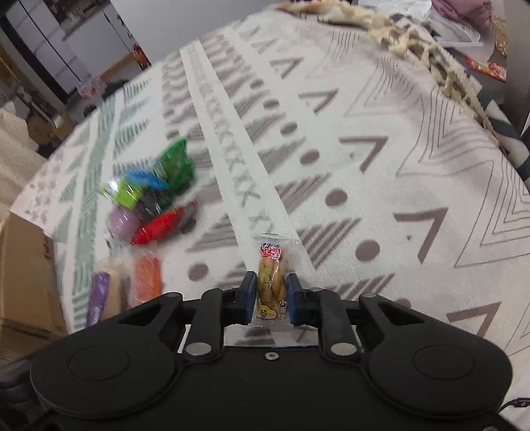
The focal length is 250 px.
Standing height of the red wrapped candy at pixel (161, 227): 21 millimetres
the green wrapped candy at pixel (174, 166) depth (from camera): 218 millimetres
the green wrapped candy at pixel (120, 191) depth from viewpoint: 179 millimetres
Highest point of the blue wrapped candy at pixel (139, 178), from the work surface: 54 millimetres
